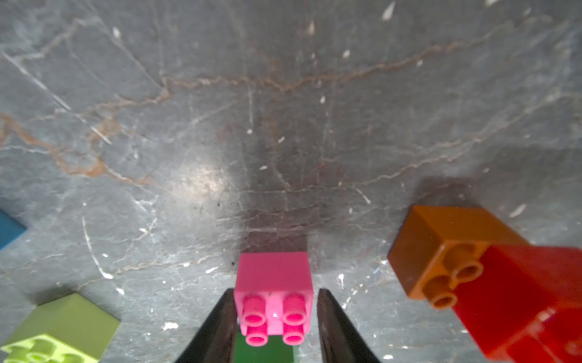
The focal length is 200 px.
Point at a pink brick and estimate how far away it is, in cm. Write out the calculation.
Position in the image: (273, 289)
Endpoints: (235, 300), (313, 297)
Size in pixels = sqrt((313 - 235)^2 + (300 - 297)^2) = 78 px
Actual size ≈ 3.1 cm
Distance from the camera = focal length * actual size / size in pixels = 200 * 3.1 / 78 = 7.9 cm
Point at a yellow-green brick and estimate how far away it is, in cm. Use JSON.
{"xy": [65, 333], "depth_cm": 10.0}
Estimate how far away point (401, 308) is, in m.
0.123
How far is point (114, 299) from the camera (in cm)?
11.3
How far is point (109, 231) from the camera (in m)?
0.088
